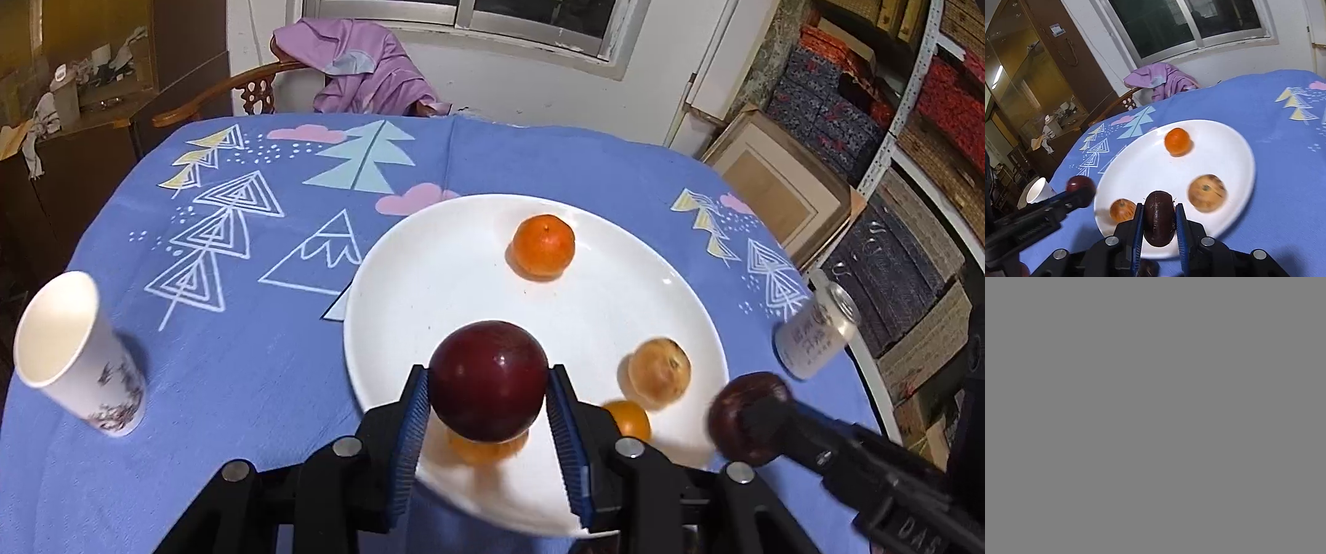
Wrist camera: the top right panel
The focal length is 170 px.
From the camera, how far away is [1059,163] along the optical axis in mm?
1420

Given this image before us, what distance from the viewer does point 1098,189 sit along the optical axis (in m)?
0.288

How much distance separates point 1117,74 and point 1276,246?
151.1cm

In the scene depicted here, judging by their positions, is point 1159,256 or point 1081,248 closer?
point 1159,256

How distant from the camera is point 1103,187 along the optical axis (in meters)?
0.297

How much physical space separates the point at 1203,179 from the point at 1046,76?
1372 millimetres

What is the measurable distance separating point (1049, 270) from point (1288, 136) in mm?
338

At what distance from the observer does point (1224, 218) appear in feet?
0.542

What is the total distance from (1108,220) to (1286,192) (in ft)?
0.856

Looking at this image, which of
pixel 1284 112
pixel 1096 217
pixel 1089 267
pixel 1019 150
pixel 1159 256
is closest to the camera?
pixel 1089 267

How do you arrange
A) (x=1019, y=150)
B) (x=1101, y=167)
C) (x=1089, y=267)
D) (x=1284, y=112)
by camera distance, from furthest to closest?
(x=1019, y=150)
(x=1101, y=167)
(x=1284, y=112)
(x=1089, y=267)

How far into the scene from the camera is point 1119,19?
1.192 meters

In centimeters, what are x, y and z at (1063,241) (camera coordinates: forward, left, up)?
(26.8, 19.2, -20.1)

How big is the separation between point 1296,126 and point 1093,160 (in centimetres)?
49.3

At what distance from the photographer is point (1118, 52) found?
1270 millimetres

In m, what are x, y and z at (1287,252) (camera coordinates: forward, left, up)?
(0.115, -0.145, -0.118)

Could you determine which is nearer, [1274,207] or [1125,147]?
[1274,207]

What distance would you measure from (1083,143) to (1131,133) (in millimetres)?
237

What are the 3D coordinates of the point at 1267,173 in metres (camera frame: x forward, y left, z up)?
(0.207, -0.160, -0.045)

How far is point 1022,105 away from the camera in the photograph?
1351 millimetres

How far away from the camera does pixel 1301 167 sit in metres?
0.185

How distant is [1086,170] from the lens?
44.2cm

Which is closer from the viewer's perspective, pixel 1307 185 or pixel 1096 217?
pixel 1307 185
